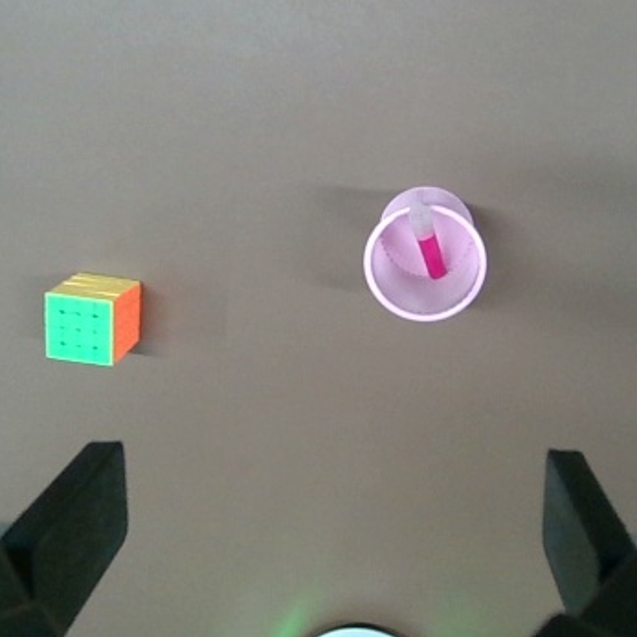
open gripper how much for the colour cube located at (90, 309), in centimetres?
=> about 7.7 centimetres
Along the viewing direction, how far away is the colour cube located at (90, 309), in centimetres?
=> about 60.1 centimetres
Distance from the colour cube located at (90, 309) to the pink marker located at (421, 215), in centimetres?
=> about 29.8 centimetres
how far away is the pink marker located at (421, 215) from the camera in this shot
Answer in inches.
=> about 20.2 inches
